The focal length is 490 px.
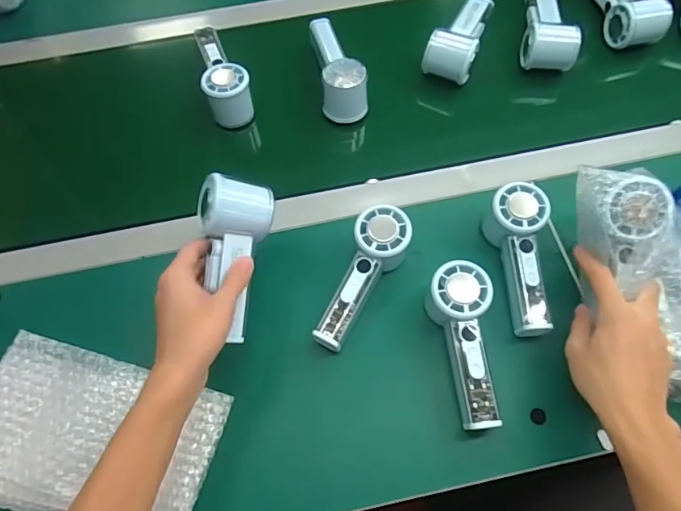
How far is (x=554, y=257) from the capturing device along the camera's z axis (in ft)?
1.797

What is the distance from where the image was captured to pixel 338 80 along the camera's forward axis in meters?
0.591

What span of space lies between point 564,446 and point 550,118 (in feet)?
1.513

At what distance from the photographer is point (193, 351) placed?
390 mm

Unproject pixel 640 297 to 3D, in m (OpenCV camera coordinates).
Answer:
(0.265, 0.037, 0.436)

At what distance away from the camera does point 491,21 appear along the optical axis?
2.252ft

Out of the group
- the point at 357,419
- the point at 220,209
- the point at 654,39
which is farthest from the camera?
the point at 654,39

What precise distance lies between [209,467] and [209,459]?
0.071 feet

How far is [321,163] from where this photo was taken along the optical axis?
0.770 metres

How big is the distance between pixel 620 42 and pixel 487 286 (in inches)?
17.17

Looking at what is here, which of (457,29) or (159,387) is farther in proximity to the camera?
(457,29)

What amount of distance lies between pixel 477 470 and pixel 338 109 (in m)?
0.436

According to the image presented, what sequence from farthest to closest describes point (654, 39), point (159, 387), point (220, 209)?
1. point (654, 39)
2. point (220, 209)
3. point (159, 387)

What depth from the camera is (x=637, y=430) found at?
381 mm

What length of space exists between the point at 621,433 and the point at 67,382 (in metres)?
0.484

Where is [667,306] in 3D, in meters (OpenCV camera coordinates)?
(0.308, 0.048, 0.465)

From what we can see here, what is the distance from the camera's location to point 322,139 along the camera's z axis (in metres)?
0.755

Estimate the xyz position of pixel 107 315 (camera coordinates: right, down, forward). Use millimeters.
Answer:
(-250, 64, 520)

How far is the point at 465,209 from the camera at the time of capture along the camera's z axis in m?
0.567

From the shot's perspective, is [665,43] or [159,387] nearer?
[159,387]

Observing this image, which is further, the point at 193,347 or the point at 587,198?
the point at 587,198

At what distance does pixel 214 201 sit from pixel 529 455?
1.232 feet

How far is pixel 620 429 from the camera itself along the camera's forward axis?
0.389m
